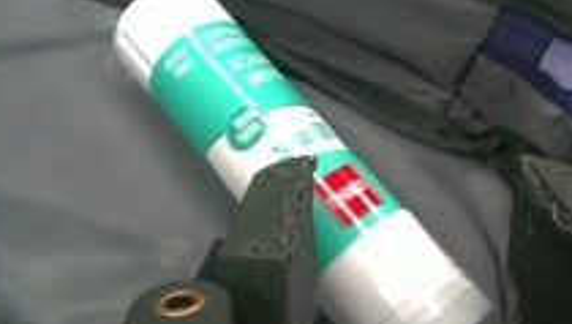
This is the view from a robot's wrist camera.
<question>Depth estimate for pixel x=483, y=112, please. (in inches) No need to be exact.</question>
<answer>about 6 inches</answer>
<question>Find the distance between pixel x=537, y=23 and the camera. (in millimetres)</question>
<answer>about 120 millimetres</answer>
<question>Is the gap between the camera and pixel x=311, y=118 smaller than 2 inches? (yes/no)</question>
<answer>no</answer>
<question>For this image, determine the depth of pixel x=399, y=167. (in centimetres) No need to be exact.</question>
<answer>about 14 centimetres</answer>
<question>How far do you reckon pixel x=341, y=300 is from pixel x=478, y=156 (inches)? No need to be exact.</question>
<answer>about 3 inches</answer>
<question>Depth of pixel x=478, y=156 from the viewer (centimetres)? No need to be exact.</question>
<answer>about 15 centimetres</answer>
